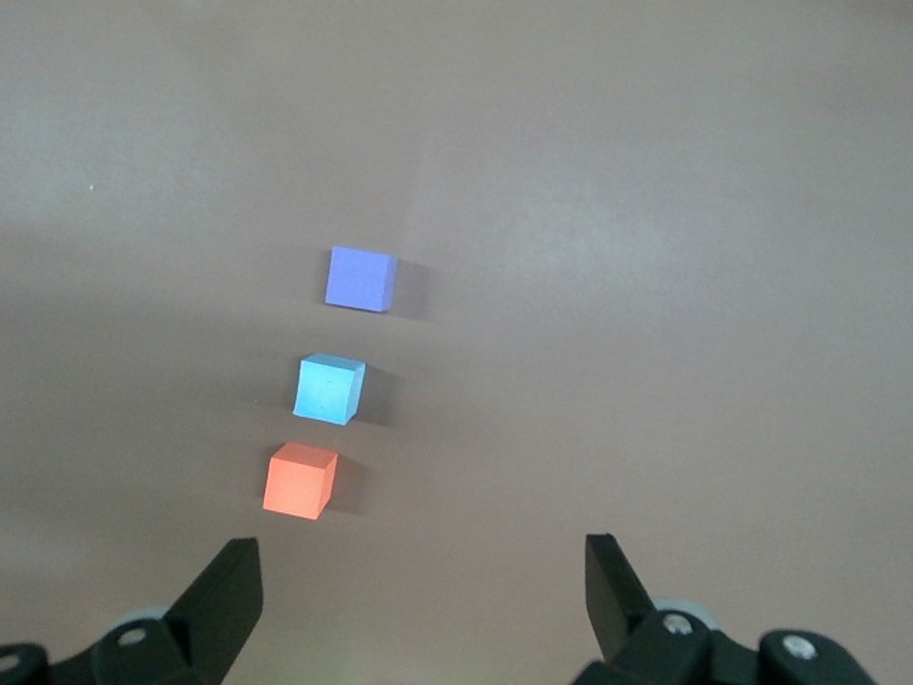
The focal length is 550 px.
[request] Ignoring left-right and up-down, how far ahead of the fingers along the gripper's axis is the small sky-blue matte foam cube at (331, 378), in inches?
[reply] 16.8
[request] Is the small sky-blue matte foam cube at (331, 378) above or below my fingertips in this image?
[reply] Above
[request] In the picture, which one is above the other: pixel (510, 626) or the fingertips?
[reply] The fingertips
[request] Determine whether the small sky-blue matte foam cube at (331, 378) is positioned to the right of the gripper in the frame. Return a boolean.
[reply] False
